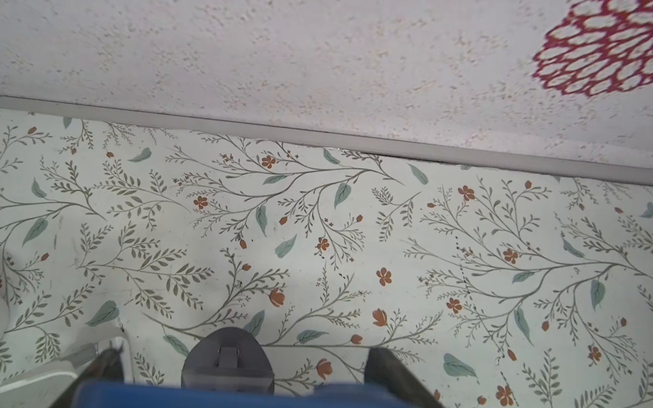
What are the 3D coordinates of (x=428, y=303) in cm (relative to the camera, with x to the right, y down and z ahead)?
(9.6, 9.2, 35.8)

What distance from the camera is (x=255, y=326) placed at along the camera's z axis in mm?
310

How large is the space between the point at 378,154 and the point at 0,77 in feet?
1.520

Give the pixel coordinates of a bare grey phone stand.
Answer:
(227, 359)

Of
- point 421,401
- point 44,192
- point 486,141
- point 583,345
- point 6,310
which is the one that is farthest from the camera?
point 486,141

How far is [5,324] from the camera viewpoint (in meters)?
0.249

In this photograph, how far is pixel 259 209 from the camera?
34.9 cm

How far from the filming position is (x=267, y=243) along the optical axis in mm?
339

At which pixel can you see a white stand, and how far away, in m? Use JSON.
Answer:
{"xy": [32, 401], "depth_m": 0.170}

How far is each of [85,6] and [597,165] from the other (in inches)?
23.66

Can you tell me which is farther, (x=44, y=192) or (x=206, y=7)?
(x=44, y=192)

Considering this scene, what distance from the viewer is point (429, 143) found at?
1.503ft

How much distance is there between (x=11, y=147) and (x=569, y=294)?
0.630 m

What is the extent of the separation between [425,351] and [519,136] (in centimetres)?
28.4

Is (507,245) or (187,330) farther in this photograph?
(507,245)

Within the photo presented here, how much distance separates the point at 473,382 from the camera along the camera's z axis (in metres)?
0.343

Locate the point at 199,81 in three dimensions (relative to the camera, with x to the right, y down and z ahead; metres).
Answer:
(-0.141, -0.128, 0.328)

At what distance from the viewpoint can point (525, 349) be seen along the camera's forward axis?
366 mm

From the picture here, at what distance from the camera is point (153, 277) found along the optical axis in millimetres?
300
